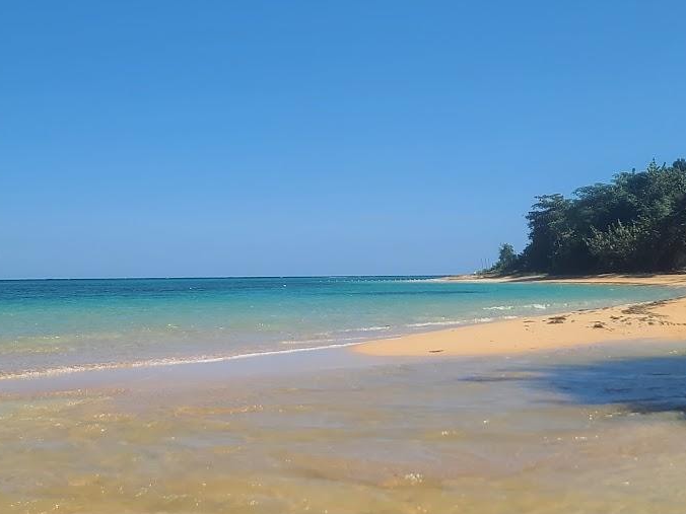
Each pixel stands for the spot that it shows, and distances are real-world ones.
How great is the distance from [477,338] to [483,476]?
430 inches

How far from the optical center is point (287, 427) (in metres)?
6.79

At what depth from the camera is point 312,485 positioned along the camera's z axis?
4844 mm

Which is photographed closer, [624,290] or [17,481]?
[17,481]

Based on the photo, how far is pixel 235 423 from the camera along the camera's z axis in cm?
702

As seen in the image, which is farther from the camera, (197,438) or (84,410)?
(84,410)

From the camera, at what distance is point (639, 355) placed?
12.1 metres

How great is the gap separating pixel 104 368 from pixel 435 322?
1273 cm

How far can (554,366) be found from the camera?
11.0 meters

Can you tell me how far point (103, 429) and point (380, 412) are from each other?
255 cm

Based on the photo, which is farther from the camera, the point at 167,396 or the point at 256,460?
the point at 167,396

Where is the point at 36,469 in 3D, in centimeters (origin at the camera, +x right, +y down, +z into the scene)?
(-210, 145, 529)

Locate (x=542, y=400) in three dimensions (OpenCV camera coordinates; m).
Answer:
(1.95, 1.42, 7.98)

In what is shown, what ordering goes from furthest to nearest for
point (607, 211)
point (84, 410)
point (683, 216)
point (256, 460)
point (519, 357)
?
1. point (607, 211)
2. point (683, 216)
3. point (519, 357)
4. point (84, 410)
5. point (256, 460)

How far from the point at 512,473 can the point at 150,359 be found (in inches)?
382

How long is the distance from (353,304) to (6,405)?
94.3 feet

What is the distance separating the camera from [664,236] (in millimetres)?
66369

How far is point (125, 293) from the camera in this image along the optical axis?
65.3 metres

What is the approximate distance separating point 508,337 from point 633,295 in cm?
2544

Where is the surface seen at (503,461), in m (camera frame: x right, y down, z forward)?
(1.06, 1.36, 5.37)

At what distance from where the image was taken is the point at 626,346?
13598 millimetres

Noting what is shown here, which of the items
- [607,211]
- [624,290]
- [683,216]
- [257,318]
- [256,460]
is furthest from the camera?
[607,211]

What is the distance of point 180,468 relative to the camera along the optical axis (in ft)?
17.4
